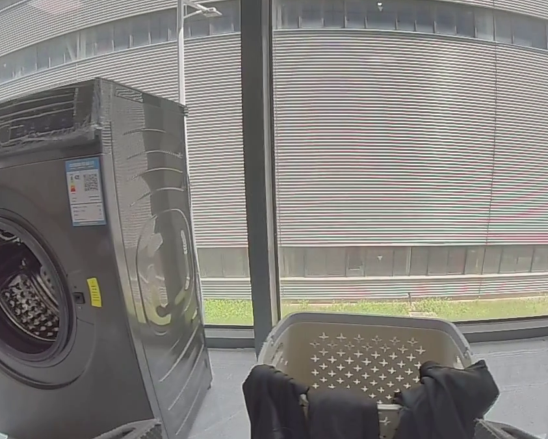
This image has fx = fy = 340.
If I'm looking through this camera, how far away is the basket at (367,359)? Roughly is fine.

70 cm

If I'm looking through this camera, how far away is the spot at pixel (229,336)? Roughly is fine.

122 cm

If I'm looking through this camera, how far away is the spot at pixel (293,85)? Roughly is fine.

109 cm

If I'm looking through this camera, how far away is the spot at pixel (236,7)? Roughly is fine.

103 cm

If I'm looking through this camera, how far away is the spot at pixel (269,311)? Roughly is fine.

109 cm

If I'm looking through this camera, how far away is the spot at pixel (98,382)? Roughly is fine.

61 cm

